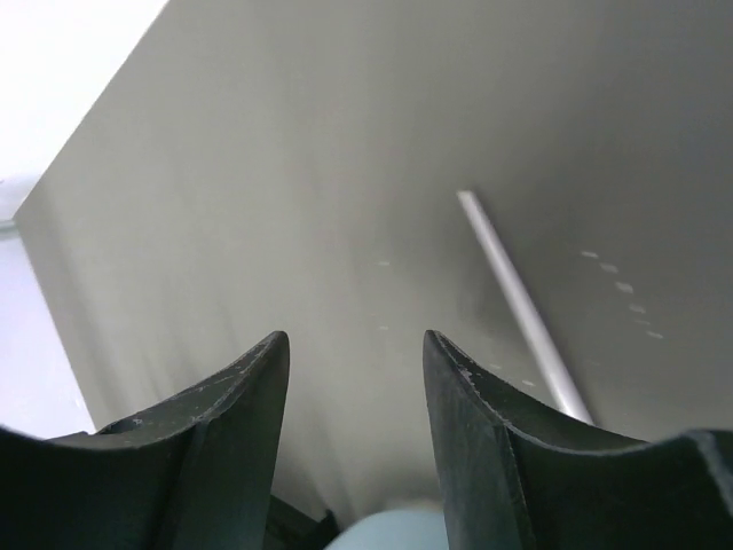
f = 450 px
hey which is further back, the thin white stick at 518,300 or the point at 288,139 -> the point at 288,139
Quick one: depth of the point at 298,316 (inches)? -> roughly 8.8 inches
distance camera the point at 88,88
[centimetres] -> roughly 30.6 centimetres
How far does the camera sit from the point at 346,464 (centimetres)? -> roughly 23.6 centimetres
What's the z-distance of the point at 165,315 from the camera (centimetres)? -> roughly 36.0 centimetres
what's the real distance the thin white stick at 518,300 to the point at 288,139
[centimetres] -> roughly 11.4 centimetres
